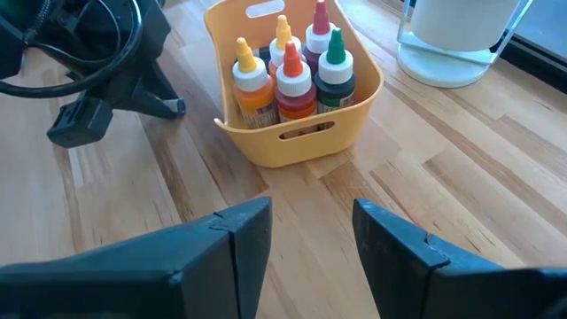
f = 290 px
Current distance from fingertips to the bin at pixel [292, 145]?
5.9 inches
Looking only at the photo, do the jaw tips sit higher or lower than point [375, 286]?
higher
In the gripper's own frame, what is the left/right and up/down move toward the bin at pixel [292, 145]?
left 0.3 inches / down 0.8 inches
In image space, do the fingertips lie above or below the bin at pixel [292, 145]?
below
